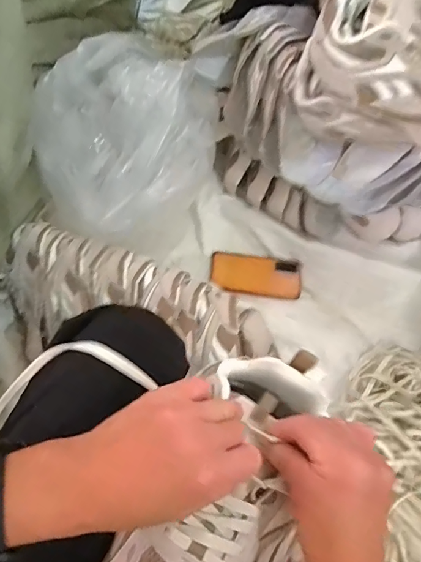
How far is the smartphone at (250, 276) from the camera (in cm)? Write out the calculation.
Edges: (210, 269), (301, 282)
Physical size across the line of sight ≈ 17.2 cm
Size in the image = √((301 − 210)² + (282 − 269)²) = 92 px
Focal length ≈ 450 px
Depth = focal length × physical size ÷ size in the image = 450 × 17.2 ÷ 92 = 84.1 cm
